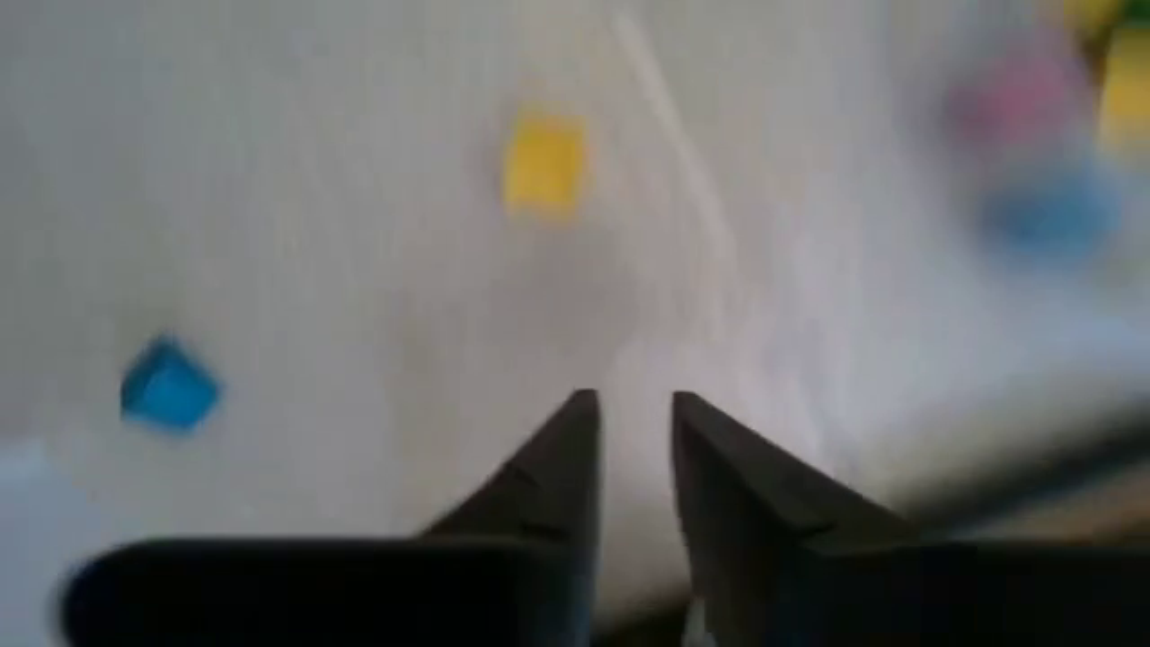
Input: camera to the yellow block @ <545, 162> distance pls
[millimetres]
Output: ~247 mm.
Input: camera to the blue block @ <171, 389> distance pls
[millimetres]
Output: ~265 mm.
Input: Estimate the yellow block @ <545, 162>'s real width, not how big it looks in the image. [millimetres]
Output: ~34 mm.
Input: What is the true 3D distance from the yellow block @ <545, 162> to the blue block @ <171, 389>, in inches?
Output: ~7.8 in.
